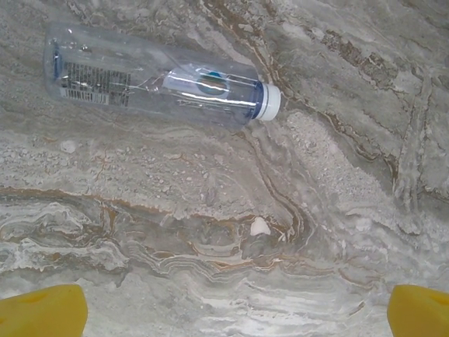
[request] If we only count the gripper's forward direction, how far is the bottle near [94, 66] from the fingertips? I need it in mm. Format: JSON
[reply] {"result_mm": 145}
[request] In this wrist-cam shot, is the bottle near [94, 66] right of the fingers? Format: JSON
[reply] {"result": false}
